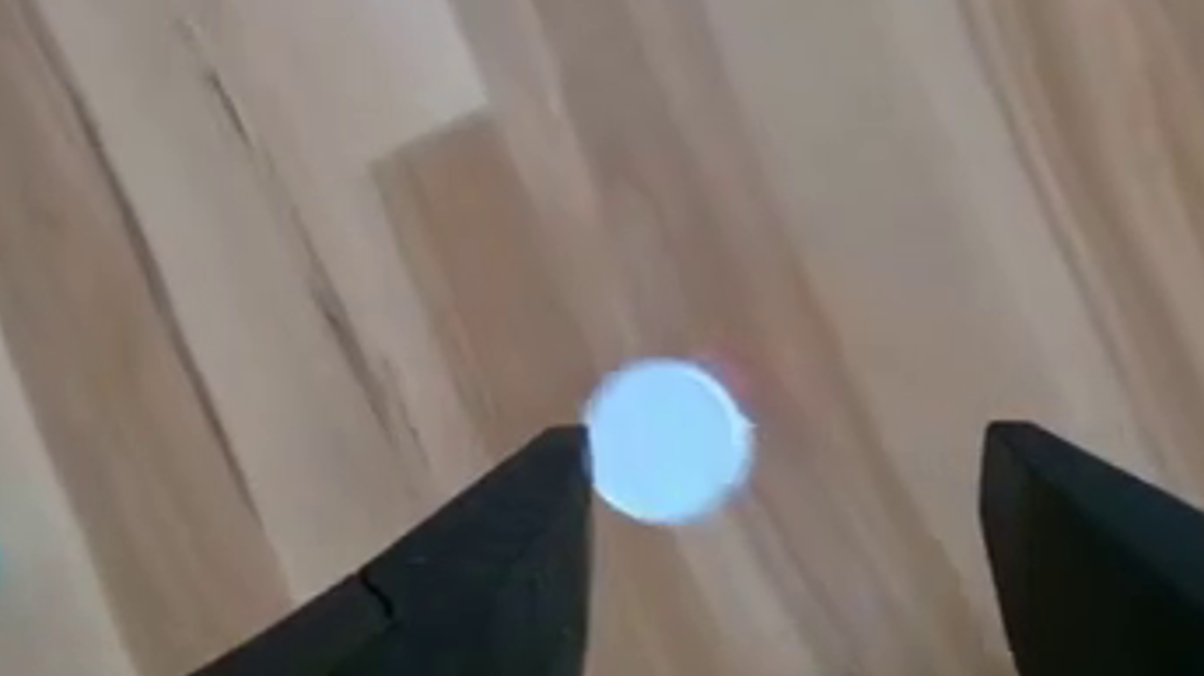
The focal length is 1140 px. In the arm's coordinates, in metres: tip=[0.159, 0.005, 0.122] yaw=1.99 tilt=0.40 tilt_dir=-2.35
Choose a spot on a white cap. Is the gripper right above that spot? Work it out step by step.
White cap: pixel (670, 432)
Going straight down, the gripper lands at: (846, 368)
Gap right in the image: about -0.027 m
Gap up in the image: about -0.007 m
Image right, in the arm's axes = (cos(yaw), sin(yaw)) = (cos(1.99), sin(1.99)) = (-0.407, 0.913)
Image up, in the arm's axes = (-sin(yaw), cos(yaw)) = (-0.913, -0.407)
Move = gap right * image right + gap up * image up = -0.027 * (-0.407, 0.913) + (-0.007) * (-0.913, -0.407) = (0.017, -0.022) m
Target = tip + move = (0.159, 0.005) + (0.017, -0.022) = (0.176, -0.017) m
Distance to move = sqrt(0.017^2 + (-0.022)^2) = 0.028 m
Lined up (within 0.02 m)? 0.028 >= 0.02, so no
